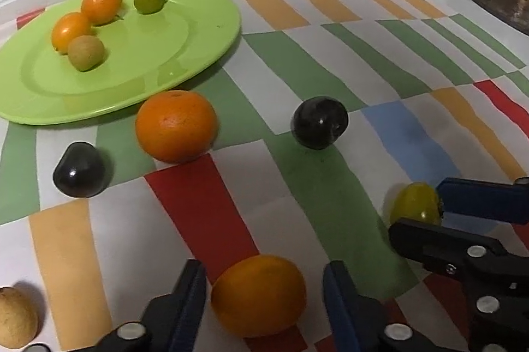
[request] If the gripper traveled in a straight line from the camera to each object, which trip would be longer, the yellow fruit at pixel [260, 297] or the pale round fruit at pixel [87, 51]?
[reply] the pale round fruit
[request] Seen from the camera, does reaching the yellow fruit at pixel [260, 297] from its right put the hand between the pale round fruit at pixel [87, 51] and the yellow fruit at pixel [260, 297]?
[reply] no
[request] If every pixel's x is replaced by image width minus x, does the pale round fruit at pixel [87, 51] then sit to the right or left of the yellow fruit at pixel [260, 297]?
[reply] right
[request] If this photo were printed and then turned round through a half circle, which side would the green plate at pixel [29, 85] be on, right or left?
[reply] right
